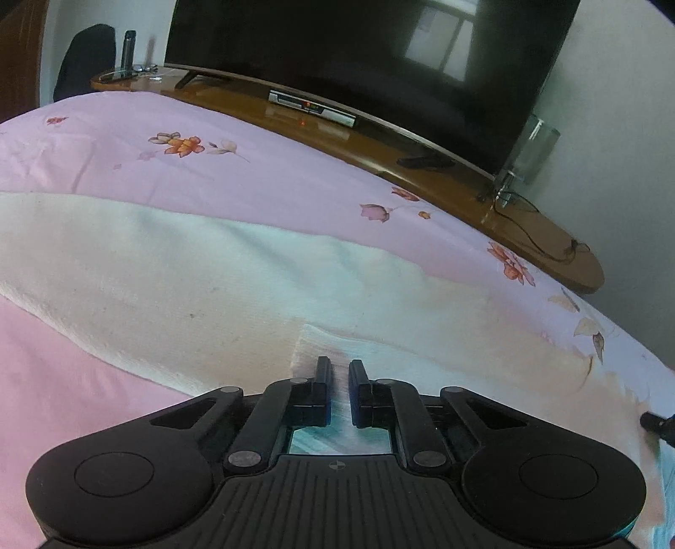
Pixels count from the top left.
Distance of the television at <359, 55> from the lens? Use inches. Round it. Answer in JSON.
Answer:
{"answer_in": 24}
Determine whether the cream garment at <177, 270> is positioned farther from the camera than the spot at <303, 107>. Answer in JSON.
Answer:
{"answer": false}
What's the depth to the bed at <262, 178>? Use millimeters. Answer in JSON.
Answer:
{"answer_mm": 274}
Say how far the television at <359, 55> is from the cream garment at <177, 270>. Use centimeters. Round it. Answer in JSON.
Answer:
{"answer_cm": 75}
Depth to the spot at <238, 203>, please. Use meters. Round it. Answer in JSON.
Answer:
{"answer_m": 0.23}
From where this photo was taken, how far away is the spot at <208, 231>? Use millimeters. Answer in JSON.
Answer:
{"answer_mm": 201}
